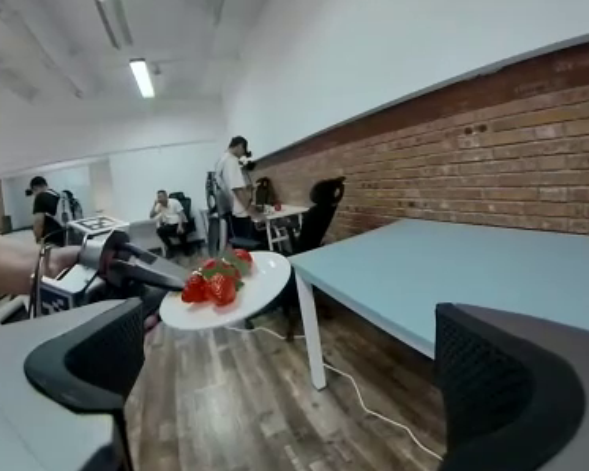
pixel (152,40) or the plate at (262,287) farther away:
Pixel (152,40)
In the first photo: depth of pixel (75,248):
0.7ft
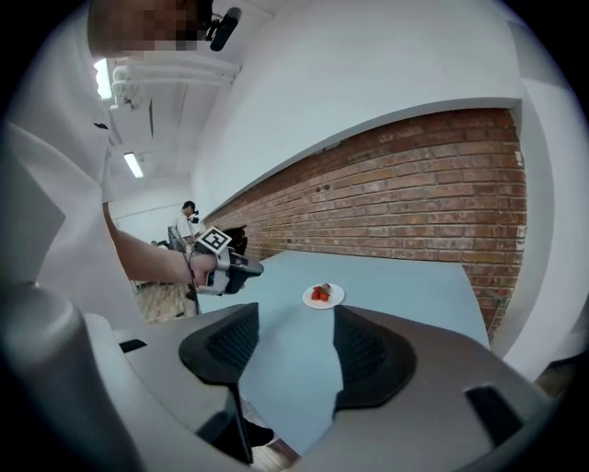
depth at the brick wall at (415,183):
1.6ft
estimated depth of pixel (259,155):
3.3ft
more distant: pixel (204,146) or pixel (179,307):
Pixel (204,146)
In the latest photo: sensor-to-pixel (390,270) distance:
1.8ft
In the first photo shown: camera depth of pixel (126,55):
7.5ft
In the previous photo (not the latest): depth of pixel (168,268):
0.9ft
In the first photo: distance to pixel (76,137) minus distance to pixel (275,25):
4.4ft
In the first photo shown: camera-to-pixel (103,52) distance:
6.7ft
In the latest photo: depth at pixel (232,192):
4.9ft
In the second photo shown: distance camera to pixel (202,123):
6.5ft
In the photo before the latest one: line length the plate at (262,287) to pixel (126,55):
13.0ft
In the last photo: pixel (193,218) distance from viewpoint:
5.9ft
